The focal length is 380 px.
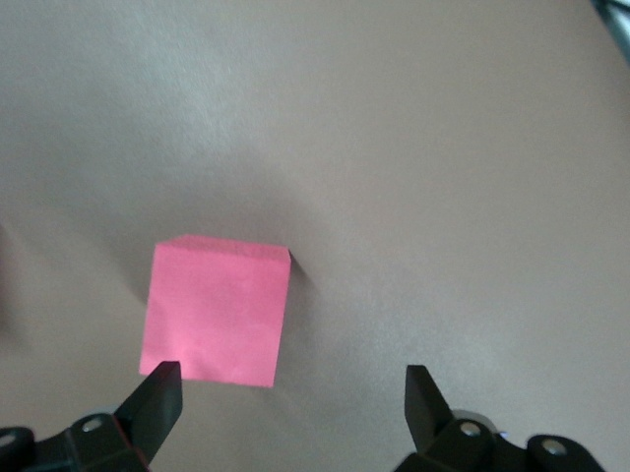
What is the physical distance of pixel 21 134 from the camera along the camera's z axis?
0.21 metres

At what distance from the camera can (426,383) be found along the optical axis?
0.13m

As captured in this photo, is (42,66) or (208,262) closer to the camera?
(208,262)

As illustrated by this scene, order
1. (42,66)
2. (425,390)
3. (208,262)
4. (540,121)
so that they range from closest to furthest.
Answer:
1. (425,390)
2. (208,262)
3. (42,66)
4. (540,121)

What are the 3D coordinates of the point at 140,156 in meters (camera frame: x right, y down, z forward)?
(-0.103, -0.048, 0.220)

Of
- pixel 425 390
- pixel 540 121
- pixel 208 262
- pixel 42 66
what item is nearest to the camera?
pixel 425 390

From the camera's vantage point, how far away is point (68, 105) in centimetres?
21.4

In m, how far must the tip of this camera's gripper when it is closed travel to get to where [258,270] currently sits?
0.05

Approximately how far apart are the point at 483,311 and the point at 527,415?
0.08m

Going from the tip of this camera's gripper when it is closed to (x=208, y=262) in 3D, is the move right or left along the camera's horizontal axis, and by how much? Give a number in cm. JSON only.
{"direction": "left", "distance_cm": 3.8}

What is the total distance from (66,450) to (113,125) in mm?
178

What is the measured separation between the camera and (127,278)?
22.4 cm

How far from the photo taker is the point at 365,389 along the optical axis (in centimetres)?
24.3

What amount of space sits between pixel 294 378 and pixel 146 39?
219mm

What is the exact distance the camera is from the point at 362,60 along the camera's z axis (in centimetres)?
22.8

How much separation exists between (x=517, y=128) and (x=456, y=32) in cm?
7.1

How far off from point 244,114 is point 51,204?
0.12 metres

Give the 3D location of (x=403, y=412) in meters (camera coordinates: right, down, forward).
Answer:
(0.055, 0.112, 0.247)

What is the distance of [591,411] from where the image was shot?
26.1 cm

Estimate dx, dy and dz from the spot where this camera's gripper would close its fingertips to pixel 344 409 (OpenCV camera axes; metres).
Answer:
(0.027, 0.046, 0.079)

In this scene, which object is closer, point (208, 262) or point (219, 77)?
point (208, 262)

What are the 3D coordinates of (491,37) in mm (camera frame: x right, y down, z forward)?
(108, -126, 235)

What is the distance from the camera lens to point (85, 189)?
8.59 inches

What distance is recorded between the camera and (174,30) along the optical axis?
0.22 m

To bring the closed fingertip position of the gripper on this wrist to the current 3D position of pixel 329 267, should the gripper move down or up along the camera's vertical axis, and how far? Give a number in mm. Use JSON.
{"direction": "up", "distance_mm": 45}

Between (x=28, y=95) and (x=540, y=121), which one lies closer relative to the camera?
(x=28, y=95)

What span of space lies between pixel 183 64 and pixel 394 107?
126 millimetres
